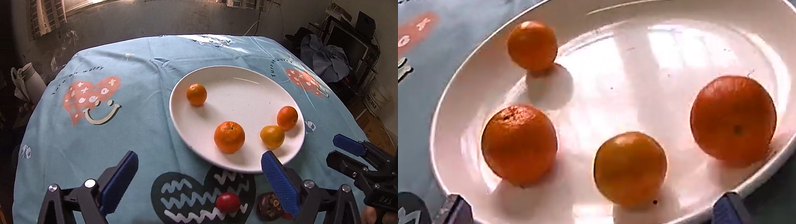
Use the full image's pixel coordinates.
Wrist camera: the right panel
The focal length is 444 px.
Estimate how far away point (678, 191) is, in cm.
22.5
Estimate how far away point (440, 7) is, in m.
0.480
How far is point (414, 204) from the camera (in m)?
0.280
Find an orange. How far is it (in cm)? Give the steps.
Location: (733, 118)
Endpoints: (733, 75), (733, 168)
Size in the image = 168 - 75 = 93 px
Physical size: about 4.7 cm
Distance = focal length * physical size / size in the image = 444 * 4.7 / 93 = 22.4 cm
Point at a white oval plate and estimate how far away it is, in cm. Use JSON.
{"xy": [674, 8], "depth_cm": 34.5}
